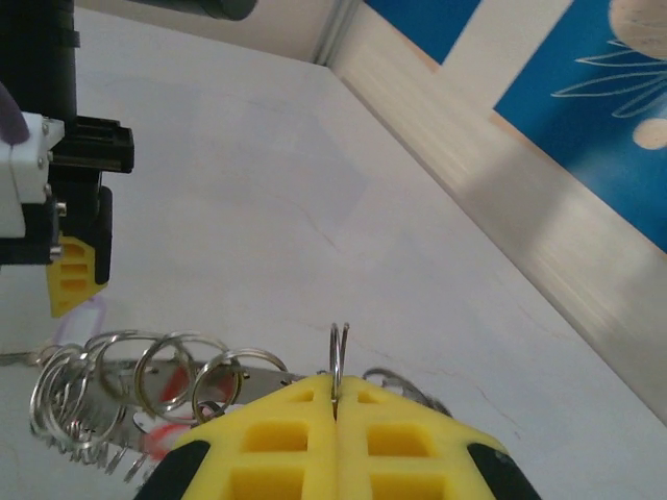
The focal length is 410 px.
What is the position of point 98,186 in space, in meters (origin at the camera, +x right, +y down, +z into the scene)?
(-0.098, -0.027, 0.172)

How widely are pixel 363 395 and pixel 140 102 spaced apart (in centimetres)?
47.1

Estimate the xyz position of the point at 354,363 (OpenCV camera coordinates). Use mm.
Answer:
(19, 90, 327)

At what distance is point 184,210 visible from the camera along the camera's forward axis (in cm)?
36.4

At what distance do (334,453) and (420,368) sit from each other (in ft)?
1.013

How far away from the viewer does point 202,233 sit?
354 mm

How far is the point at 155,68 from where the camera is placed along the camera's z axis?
521 mm

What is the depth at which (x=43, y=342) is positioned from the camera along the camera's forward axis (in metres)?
0.237

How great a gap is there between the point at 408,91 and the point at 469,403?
1.820ft

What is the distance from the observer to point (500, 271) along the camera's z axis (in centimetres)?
53.7

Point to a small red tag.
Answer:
(157, 439)

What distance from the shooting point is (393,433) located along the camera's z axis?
0.235ft

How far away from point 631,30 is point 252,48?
601 mm

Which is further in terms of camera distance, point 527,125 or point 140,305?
point 527,125

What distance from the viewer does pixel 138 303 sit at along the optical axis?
11.07 inches

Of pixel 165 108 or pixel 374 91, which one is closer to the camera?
pixel 165 108

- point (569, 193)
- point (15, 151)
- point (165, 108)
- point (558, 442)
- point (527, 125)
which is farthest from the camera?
point (527, 125)

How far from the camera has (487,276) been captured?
20.12 inches
